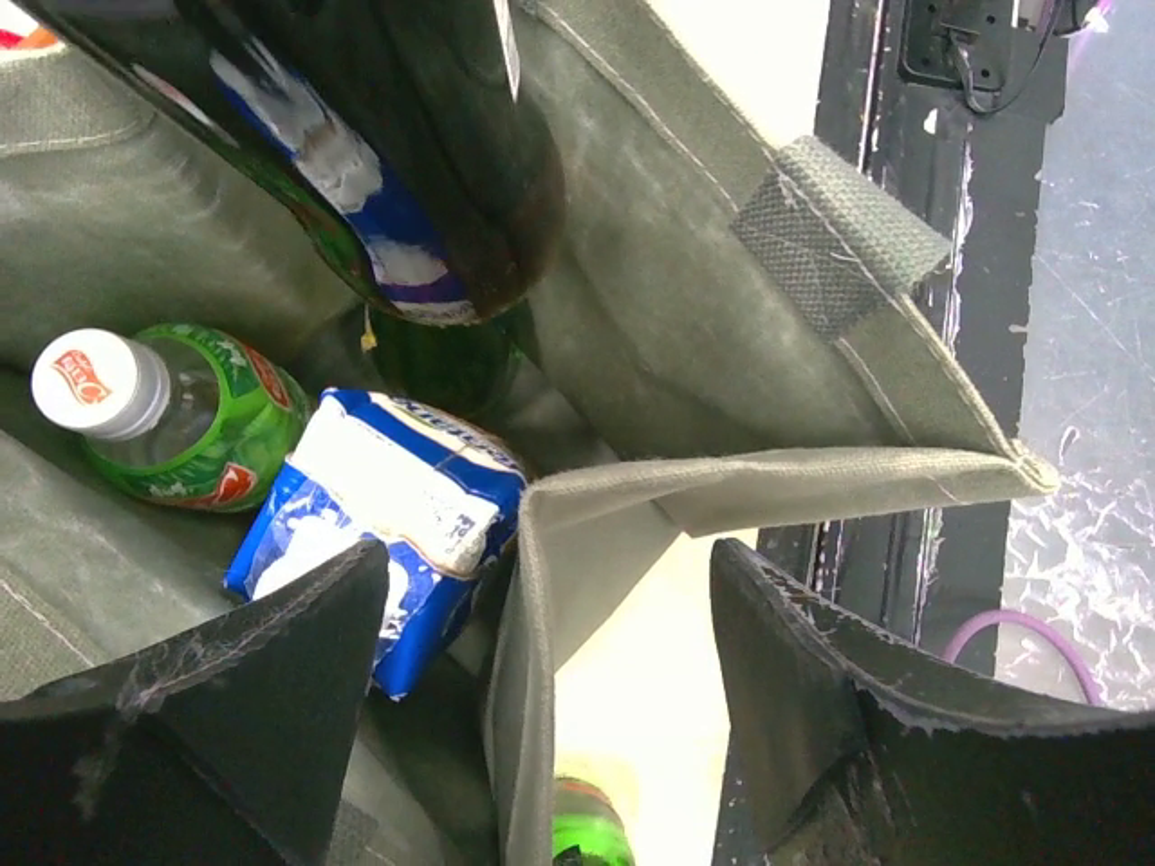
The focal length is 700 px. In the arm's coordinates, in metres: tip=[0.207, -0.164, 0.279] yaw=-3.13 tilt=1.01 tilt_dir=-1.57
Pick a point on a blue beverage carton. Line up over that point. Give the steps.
Blue beverage carton: at (383, 468)
Going straight down, the gripper lands at: (563, 562)
Gap right in the image ~ -0.044 m
Gap up in the image ~ 0.024 m
Image right, in the arm's axes = (cos(yaw), sin(yaw)) = (cos(-3.13), sin(-3.13)) = (-1.000, -0.012)
Image up, in the arm's axes = (-sin(yaw), cos(yaw)) = (0.012, -1.000)
Move = gap right * image right + gap up * image up = -0.044 * (-1.000, -0.012) + 0.024 * (0.012, -1.000) = (0.044, -0.023) m
Target = tip + move = (0.207, -0.164) + (0.044, -0.023) = (0.251, -0.187) m
Length of the move = sqrt(0.044**2 + (-0.023)**2) = 0.050 m
Lined up already (within 0.02 m)? 0.050 >= 0.02, so no
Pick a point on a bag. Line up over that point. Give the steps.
Bag: at (724, 316)
Going straight down, the gripper lands at: (563, 562)
Gap right in the image ~ 0.049 m
Gap up in the image ~ 0.069 m
Image right, in the arm's axes = (cos(yaw), sin(yaw)) = (cos(-3.13), sin(-3.13)) = (-1.000, -0.012)
Image up, in the arm's axes = (-sin(yaw), cos(yaw)) = (0.012, -1.000)
Move = gap right * image right + gap up * image up = 0.049 * (-1.000, -0.012) + 0.069 * (0.012, -1.000) = (-0.048, -0.070) m
Target = tip + move = (0.207, -0.164) + (-0.048, -0.070) = (0.159, -0.234) m
Length of the move = sqrt((-0.048)**2 + (-0.070)**2) = 0.085 m
Lined up already (within 0.02 m)? 0.085 >= 0.02, so no
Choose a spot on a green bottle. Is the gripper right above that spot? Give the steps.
Green bottle: at (587, 825)
Going straight down, the gripper lands at: (563, 562)
Gap right in the image ~ 0.012 m
Gap up in the image ~ -0.122 m
Image right, in the arm's axes = (cos(yaw), sin(yaw)) = (cos(-3.13), sin(-3.13)) = (-1.000, -0.012)
Image up, in the arm's axes = (-sin(yaw), cos(yaw)) = (0.012, -1.000)
Move = gap right * image right + gap up * image up = 0.012 * (-1.000, -0.012) + (-0.122) * (0.012, -1.000) = (-0.013, 0.122) m
Target = tip + move = (0.207, -0.164) + (-0.013, 0.122) = (0.194, -0.042) m
Length of the move = sqrt((-0.013)**2 + 0.122**2) = 0.123 m
Lined up (within 0.02 m)? 0.123 >= 0.02, so no
